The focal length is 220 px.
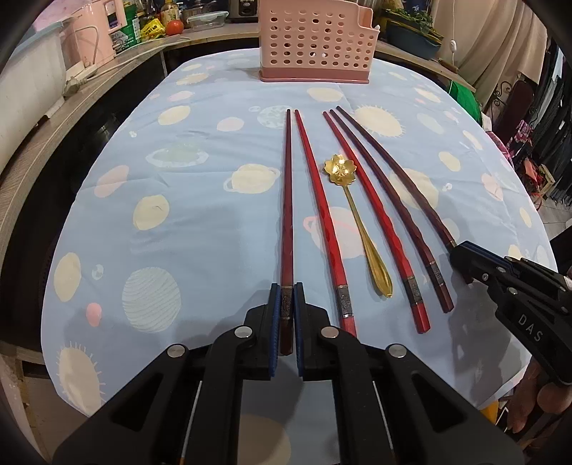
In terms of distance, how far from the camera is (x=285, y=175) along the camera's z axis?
175 mm

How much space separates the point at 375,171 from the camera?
0.182m

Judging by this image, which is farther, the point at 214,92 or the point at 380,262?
the point at 214,92

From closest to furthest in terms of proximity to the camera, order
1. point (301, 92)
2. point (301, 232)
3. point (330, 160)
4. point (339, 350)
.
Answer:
point (339, 350) < point (301, 232) < point (330, 160) < point (301, 92)

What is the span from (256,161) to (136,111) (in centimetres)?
25.3

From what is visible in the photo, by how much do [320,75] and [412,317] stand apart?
34.0 centimetres

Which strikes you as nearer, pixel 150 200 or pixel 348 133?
pixel 150 200

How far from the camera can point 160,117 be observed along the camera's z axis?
0.227m

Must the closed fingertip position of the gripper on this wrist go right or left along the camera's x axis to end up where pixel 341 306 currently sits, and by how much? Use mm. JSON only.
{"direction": "right", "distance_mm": 33}

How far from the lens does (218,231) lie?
0.486ft

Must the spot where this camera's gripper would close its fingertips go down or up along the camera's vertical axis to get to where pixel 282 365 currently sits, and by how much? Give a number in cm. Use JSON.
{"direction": "down", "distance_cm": 4.0}

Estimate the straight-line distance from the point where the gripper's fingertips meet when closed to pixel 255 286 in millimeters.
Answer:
19

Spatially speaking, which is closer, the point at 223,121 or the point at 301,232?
the point at 301,232

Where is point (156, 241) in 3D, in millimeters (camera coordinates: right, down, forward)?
(-96, 7, 141)

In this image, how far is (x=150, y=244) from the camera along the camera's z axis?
140 millimetres

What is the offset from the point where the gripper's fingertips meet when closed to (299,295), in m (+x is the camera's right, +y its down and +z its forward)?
(0.006, -0.003, -0.024)

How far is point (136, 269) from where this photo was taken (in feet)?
0.427

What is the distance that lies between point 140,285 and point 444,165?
0.317m

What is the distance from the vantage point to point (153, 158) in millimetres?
186

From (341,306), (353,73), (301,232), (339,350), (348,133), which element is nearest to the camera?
(339,350)

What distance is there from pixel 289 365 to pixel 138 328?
0.100 metres

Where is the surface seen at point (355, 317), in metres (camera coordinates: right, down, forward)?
(0.042, 0.052, 0.122)

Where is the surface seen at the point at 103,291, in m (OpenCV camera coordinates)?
(-0.139, 0.045, 0.119)

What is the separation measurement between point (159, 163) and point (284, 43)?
0.780 feet

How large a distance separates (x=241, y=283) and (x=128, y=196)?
137mm

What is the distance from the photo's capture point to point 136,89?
1.308ft

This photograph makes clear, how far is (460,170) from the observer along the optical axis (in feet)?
0.651
